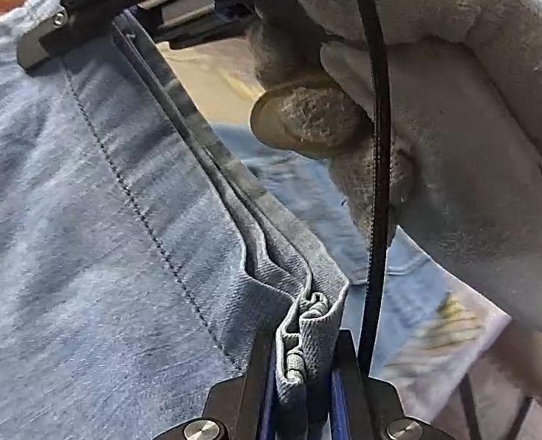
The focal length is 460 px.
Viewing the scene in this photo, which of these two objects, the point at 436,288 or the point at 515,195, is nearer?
the point at 515,195

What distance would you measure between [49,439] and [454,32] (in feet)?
0.557

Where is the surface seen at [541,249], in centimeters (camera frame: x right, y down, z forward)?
(7.9, 0.9, 11.6)

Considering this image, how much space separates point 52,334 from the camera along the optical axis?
0.456ft

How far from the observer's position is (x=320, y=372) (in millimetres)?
101

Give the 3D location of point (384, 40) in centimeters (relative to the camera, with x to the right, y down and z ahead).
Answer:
(3.0, -4.8, 11.2)

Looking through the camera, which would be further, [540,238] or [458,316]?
[458,316]

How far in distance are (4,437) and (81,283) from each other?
0.062 metres

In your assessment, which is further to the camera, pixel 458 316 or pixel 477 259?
pixel 458 316

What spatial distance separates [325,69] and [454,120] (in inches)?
1.64

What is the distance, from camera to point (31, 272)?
148mm

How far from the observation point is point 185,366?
132mm

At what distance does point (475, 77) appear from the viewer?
0.355ft

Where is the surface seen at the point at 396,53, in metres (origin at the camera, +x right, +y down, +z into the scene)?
(0.033, -0.045, 0.113)

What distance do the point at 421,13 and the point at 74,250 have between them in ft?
0.451

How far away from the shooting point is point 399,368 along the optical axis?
0.898 feet

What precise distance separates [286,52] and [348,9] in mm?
29

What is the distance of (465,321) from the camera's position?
1.123 ft

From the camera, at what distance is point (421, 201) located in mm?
125

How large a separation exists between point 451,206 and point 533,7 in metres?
0.062

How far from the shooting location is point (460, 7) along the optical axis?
0.331 feet
